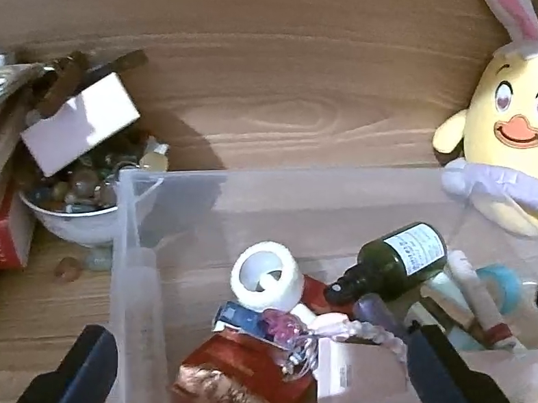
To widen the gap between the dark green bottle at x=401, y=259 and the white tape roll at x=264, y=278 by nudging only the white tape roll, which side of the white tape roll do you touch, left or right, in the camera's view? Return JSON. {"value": "right"}
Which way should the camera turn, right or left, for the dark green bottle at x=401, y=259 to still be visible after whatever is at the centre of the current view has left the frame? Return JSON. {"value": "right"}
